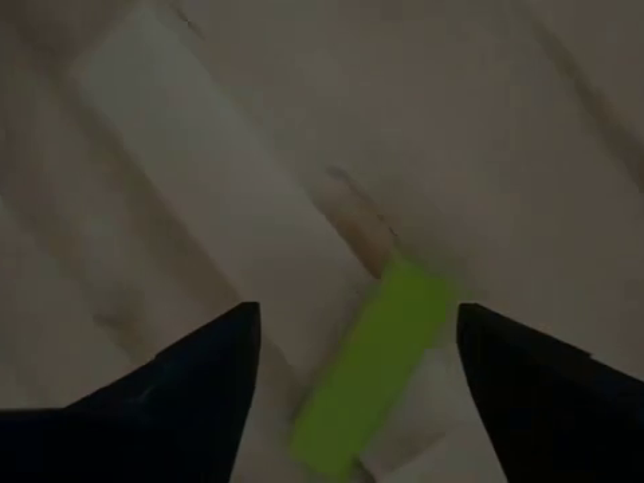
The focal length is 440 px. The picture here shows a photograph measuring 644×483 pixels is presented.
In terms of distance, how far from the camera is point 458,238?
145mm

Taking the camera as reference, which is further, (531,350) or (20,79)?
(20,79)

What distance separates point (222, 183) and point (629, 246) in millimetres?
137

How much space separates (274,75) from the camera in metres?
0.149

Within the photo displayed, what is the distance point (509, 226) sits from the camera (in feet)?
0.469

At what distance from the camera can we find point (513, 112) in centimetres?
14.0

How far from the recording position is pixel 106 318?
0.542ft

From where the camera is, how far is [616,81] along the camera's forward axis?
135 mm

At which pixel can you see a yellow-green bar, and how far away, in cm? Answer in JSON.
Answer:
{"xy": [373, 362], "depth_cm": 14.2}

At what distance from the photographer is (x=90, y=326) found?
16.6 centimetres

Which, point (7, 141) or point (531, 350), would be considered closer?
point (531, 350)

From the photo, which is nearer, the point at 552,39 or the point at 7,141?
the point at 552,39

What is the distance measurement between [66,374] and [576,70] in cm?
21.2

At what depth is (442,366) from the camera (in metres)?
0.150

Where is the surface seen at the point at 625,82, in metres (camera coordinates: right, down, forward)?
(0.095, -0.050, 0.135)

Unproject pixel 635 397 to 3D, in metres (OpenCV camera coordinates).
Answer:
(0.044, 0.022, 0.061)

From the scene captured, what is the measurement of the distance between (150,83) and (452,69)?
0.105m

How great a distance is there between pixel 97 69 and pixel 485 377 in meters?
0.162
